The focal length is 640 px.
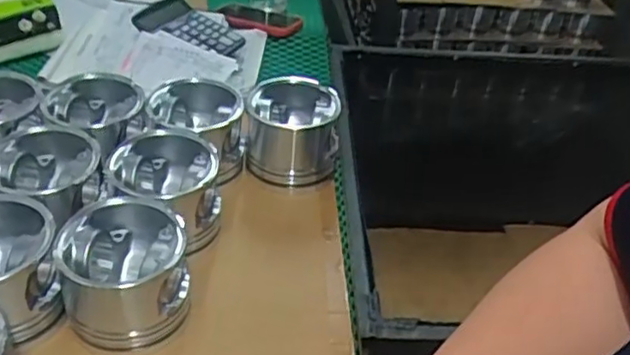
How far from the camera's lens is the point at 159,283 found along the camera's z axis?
21.53 inches

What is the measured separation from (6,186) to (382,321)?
46.5 cm

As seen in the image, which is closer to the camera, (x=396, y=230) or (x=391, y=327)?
(x=391, y=327)

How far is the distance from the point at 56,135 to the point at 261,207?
0.831ft

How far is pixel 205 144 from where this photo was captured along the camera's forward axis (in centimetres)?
70.6

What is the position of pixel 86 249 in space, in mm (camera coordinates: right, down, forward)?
(-208, 65, 573)

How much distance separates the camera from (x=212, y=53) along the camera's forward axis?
1.080 meters

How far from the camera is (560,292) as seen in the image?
1.051 ft

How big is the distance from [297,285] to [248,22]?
85.5 centimetres

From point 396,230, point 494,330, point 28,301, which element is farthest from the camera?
point 396,230

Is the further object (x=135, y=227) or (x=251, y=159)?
(x=251, y=159)

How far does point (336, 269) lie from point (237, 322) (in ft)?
0.445

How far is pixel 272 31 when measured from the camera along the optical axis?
142.1 centimetres

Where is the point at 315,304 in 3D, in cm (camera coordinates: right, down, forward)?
(0.0, 13.4, 67.5)

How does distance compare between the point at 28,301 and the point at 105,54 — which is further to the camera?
the point at 105,54

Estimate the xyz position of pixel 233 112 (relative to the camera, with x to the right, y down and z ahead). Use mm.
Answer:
(-102, -81, 798)

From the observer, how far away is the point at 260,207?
0.791 metres

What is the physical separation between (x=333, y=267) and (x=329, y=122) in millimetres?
181

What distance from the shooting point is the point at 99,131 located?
28.95 inches

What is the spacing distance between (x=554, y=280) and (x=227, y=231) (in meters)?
0.466

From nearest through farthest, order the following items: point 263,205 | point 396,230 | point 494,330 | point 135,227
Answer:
point 494,330 → point 135,227 → point 263,205 → point 396,230

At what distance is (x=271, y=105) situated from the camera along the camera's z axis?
32.78 inches

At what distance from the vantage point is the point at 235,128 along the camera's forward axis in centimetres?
79.9
